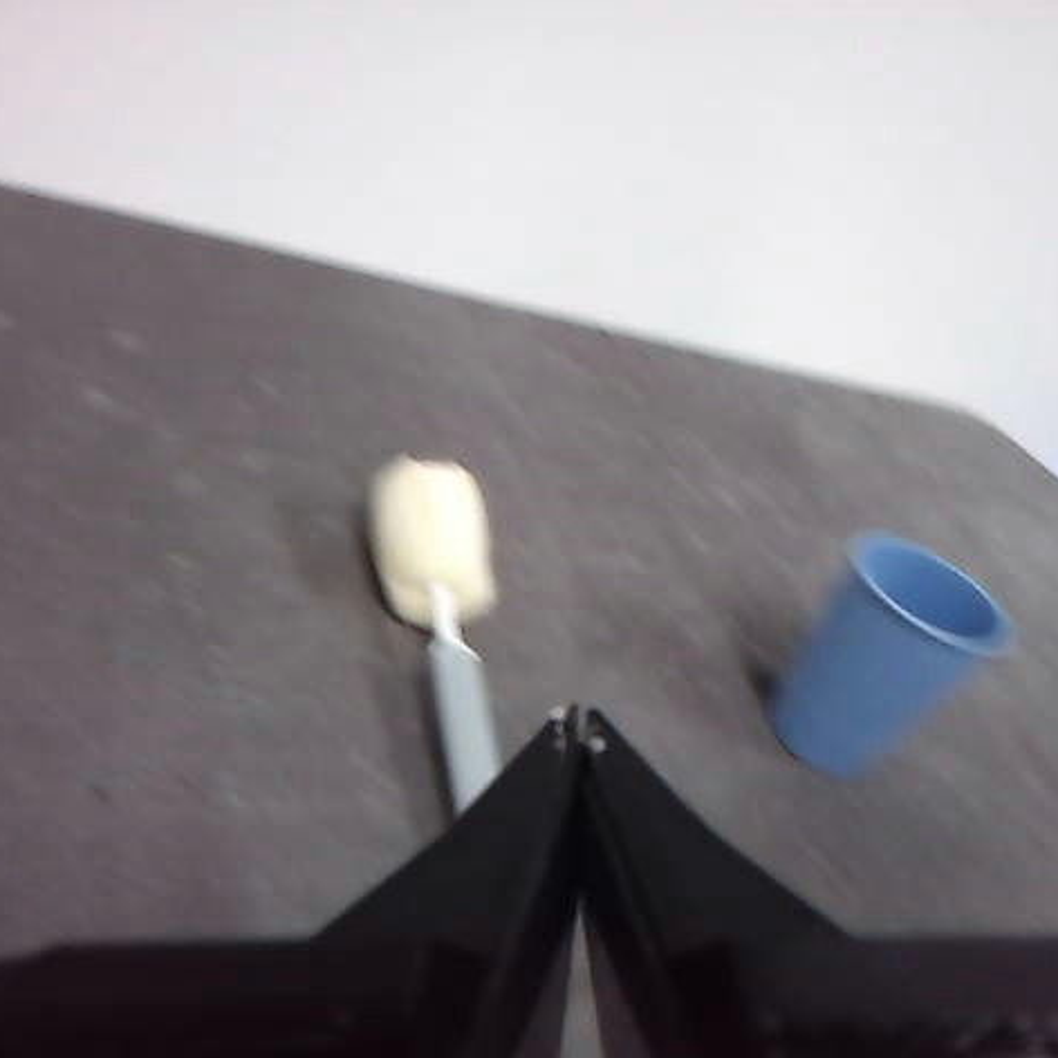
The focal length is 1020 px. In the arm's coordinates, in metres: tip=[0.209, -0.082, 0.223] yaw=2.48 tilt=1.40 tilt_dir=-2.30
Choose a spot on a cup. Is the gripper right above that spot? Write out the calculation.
Cup: pixel (886, 653)
Spot straight below the gripper: below the image
Error right in the image ≈ 0.206 m
Error up in the image ≈ 0.276 m
Image right, in the arm's axes = (cos(yaw), sin(yaw)) = (cos(2.48), sin(2.48)) = (-0.789, 0.614)
Image up, in the arm's axes = (-sin(yaw), cos(yaw)) = (-0.614, -0.789)
Move = error right × image right + error up × image up = 0.206 × (-0.789, 0.614) + 0.276 × (-0.614, -0.789) = (-0.332, -0.091) m
Goal = tip + move = (0.209, -0.082) + (-0.332, -0.091) = (-0.123, -0.173) m
Distance to move = √((-0.332)² + (-0.091)²) = 0.344 m
Lined up (within 0.02 m)? 0.344 ≥ 0.02, so no
